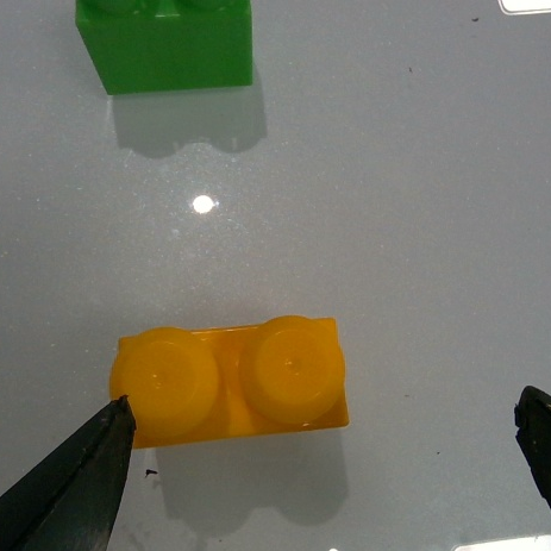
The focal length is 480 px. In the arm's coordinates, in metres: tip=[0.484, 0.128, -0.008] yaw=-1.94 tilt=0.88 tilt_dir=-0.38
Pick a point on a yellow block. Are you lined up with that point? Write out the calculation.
Yellow block: pixel (231, 381)
Going straight down, the gripper lands at: (303, 400)
Offset right in the image ≈ -0.018 m
Offset up in the image ≈ 0.005 m
Image right, in the arm's axes = (cos(yaw), sin(yaw)) = (cos(-1.94), sin(-1.94)) = (-0.361, -0.933)
Image up, in the arm's axes = (-sin(yaw), cos(yaw)) = (0.933, -0.361)
Move = offset right * image right + offset up * image up = -0.018 * (-0.361, -0.933) + 0.005 * (0.933, -0.361) = (0.011, 0.015) m
Goal = tip + move = (0.484, 0.128) + (0.011, 0.015) = (0.495, 0.143) m
Length of the move = sqrt(0.011^2 + 0.015^2) = 0.019 m
Lined up (within 0.02 m)? 0.019 < 0.02, so yes
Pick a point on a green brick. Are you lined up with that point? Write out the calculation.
Green brick: pixel (164, 45)
Going straight down, the gripper lands at: (303, 400)
Offset right in the image ≈ -0.050 m
Offset up in the image ≈ 0.135 m
Image right, in the arm's axes = (cos(yaw), sin(yaw)) = (cos(-1.94), sin(-1.94)) = (-0.361, -0.933)
Image up, in the arm's axes = (-sin(yaw), cos(yaw)) = (0.933, -0.361)
Move = offset right * image right + offset up * image up = -0.050 * (-0.361, -0.933) + 0.135 * (0.933, -0.361) = (0.144, -0.002) m
Goal = tip + move = (0.484, 0.128) + (0.144, -0.002) = (0.628, 0.126) m
Length of the move = sqrt(0.144^2 + (-0.002)^2) = 0.144 m
Lined up (within 0.02 m)? 0.144 >= 0.02, so no
